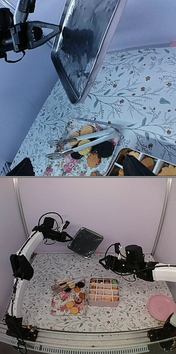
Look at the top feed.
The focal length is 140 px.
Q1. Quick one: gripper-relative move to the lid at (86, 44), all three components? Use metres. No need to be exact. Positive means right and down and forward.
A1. (0.01, -0.07, 0.14)

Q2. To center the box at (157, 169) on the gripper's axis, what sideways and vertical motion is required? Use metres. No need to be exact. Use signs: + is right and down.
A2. (0.15, 0.12)

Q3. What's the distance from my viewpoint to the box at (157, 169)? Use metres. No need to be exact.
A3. 0.20

